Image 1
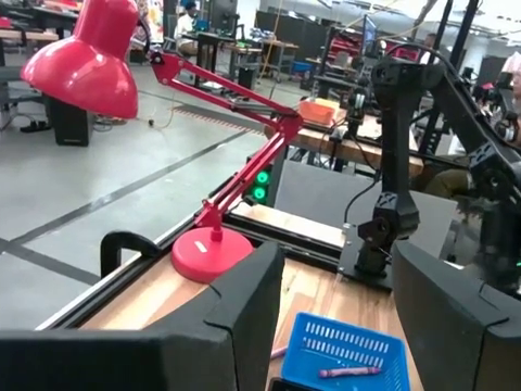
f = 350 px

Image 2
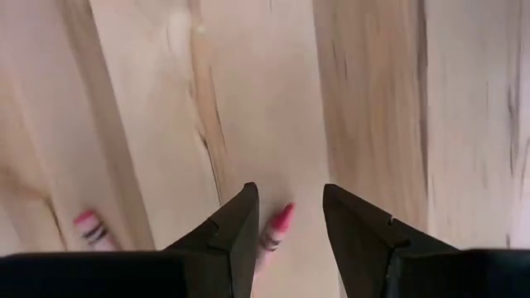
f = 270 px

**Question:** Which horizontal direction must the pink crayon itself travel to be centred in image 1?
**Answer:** left

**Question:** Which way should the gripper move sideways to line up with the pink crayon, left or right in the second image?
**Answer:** left

